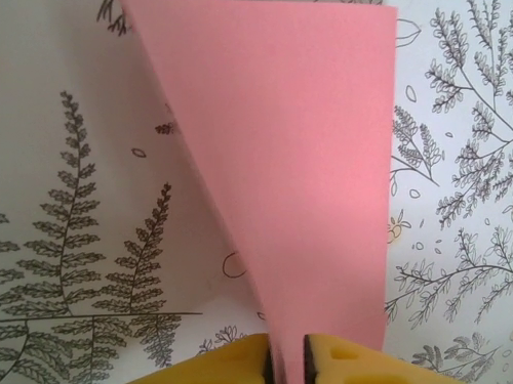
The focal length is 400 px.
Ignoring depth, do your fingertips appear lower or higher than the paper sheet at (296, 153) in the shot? Lower.
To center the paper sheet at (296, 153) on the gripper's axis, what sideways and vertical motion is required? Right 2 mm, up 36 mm.
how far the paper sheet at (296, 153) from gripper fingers 52 mm.
